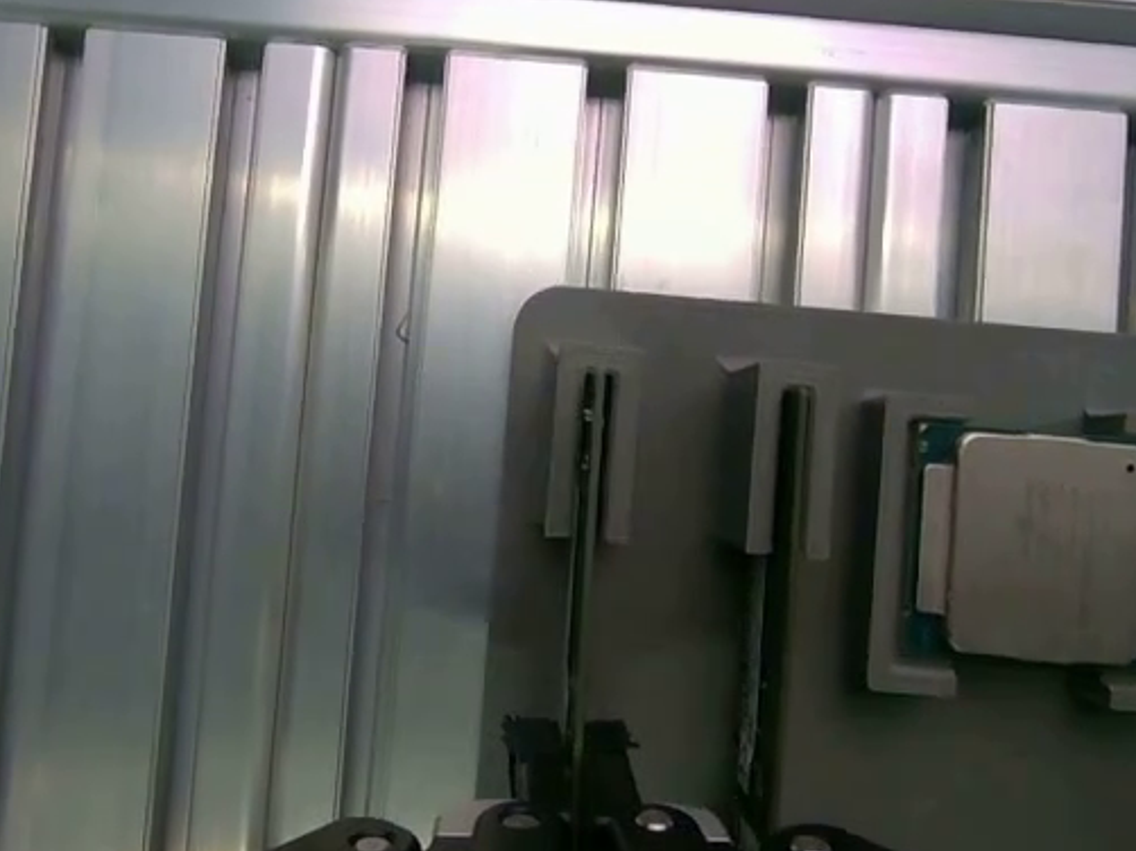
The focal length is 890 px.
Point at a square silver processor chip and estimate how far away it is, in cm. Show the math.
Pixel: (1051, 512)
Opposite edges: (1042, 662), (1056, 438)
Span in the image = √((1056 - 1042)² + (662 - 438)²) = 224 px
Real span ≈ 4.2 cm
Depth = focal length × real span / span in the image = 890 × 4.2 / 224 = 16.7 cm
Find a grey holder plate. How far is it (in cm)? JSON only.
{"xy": [1096, 813], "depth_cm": 17.8}
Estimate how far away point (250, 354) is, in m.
0.192
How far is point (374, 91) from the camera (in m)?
0.194
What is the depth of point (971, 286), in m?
0.192
